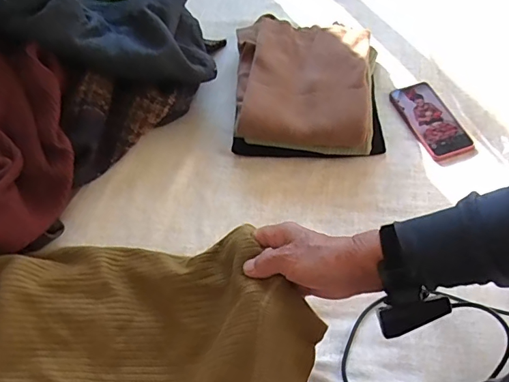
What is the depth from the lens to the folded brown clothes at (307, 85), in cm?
81.3
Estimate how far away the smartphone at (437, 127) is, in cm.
80.3
